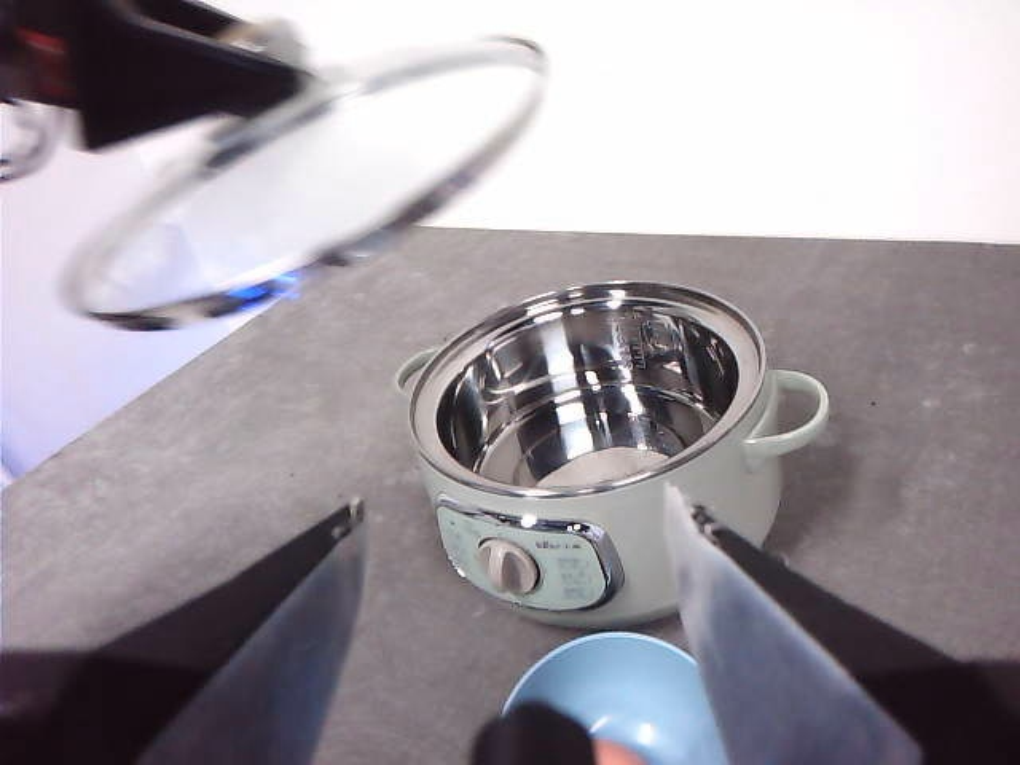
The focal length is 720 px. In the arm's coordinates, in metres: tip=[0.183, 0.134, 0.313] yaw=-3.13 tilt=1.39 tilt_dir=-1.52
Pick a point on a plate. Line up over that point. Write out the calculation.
Plate: pixel (638, 687)
Going straight down, the gripper lands: below the image
Error right in the image ~ 0.016 m
Error up in the image ~ 0.155 m
Image right, in the arm's axes = (cos(yaw), sin(yaw)) = (cos(-3.13), sin(-3.13)) = (-1.000, -0.012)
Image up, in the arm's axes = (-sin(yaw), cos(yaw)) = (0.012, -1.000)
Move = error right * image right + error up * image up = 0.016 * (-1.000, -0.012) + 0.155 * (0.012, -1.000) = (-0.014, -0.155) m
New position = tip + move = (0.183, 0.134) + (-0.014, -0.155) = (0.169, -0.021) m
Distance to move = sqrt((-0.014)**2 + (-0.155)**2) = 0.156 m
Lined up already (within 0.02 m)? 0.156 >= 0.02, so no
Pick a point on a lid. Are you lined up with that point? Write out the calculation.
Lid: pixel (305, 168)
Going straight down, the gripper lands: below the image
Error right in the image ~ -0.086 m
Error up in the image ~ 0.195 m
Image right, in the arm's axes = (cos(yaw), sin(yaw)) = (cos(-3.13), sin(-3.13)) = (-1.000, -0.012)
Image up, in the arm's axes = (-sin(yaw), cos(yaw)) = (0.012, -1.000)
Move = error right * image right + error up * image up = -0.086 * (-1.000, -0.012) + 0.195 * (0.012, -1.000) = (0.088, -0.194) m
New position = tip + move = (0.183, 0.134) + (0.088, -0.194) = (0.271, -0.060) m
Distance to move = sqrt(0.088**2 + (-0.194)**2) = 0.213 m
Lined up (within 0.02 m)? 0.213 >= 0.02, so no
